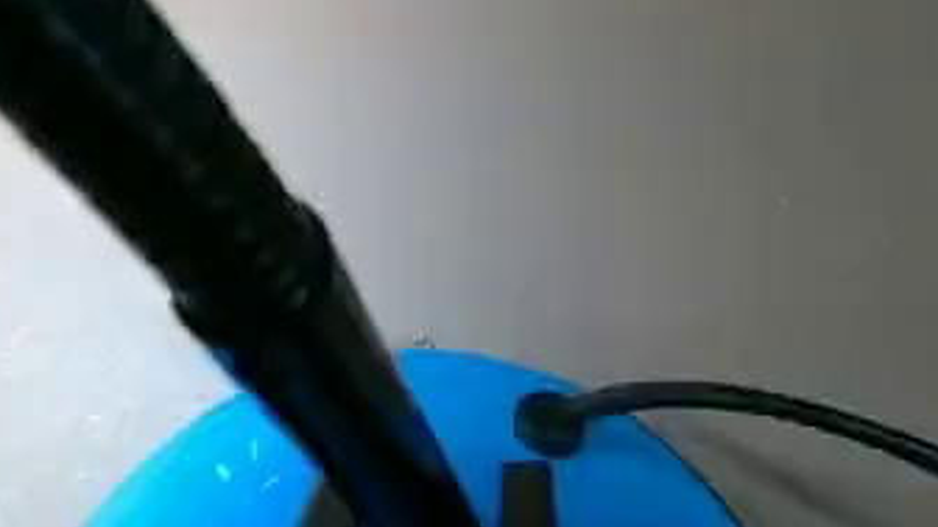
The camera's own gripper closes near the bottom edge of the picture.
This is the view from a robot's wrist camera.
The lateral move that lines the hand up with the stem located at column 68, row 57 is 1.4cm left.
